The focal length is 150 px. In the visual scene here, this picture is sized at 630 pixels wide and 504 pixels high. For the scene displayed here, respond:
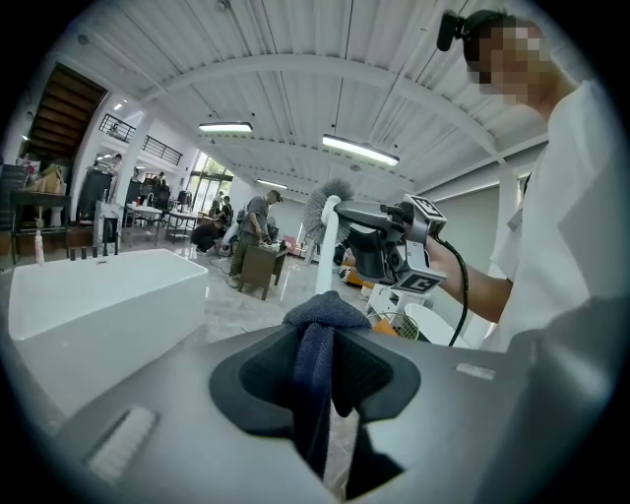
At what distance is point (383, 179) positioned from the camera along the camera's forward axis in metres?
2.902

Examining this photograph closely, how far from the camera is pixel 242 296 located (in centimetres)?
197.1

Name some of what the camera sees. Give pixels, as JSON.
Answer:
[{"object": "white handle", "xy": [326, 257]}, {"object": "cloth", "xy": [320, 324]}]

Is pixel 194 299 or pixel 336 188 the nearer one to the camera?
pixel 336 188

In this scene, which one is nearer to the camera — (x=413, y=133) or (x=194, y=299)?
(x=194, y=299)

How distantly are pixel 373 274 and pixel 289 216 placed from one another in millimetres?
4893

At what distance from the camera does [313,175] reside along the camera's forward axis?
420.3cm

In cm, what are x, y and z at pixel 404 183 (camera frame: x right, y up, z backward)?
(199.5, 150.6, -288.5)

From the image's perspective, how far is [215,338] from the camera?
3.615ft

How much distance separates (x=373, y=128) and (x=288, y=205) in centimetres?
356.8

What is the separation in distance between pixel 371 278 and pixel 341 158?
10.918 ft

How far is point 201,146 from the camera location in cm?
303.0

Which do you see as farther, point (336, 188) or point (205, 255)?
point (205, 255)

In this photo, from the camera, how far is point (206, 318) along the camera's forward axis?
128.5 cm

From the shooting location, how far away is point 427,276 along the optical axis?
160mm

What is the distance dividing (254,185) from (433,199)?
5.195 metres

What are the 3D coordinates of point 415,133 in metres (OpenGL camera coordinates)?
(1.419, 1.656, -1.528)

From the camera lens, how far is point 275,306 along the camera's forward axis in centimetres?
201.3
